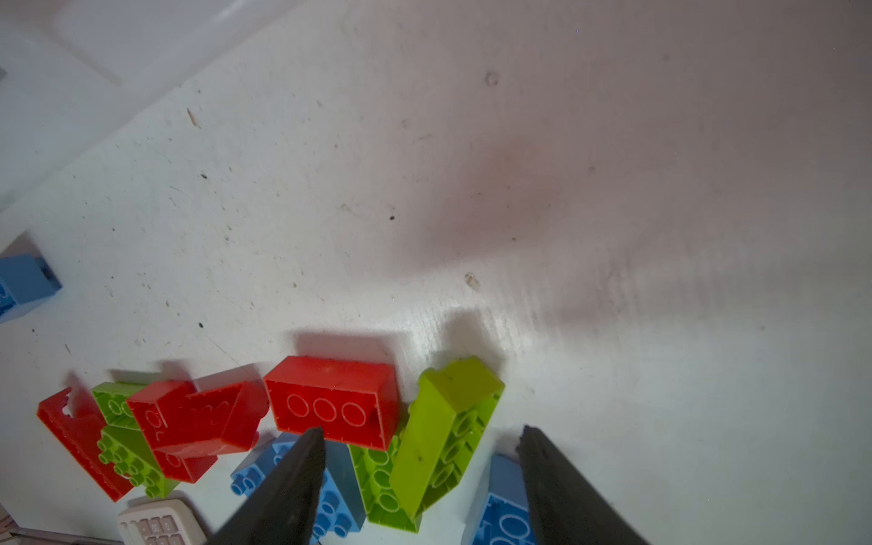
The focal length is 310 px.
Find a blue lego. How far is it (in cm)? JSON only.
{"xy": [497, 523], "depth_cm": 14.0}
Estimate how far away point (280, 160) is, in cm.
14.0
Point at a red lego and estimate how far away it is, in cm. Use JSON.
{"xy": [340, 396], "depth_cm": 14.6}
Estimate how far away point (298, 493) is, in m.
0.07
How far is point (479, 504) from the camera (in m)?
0.15
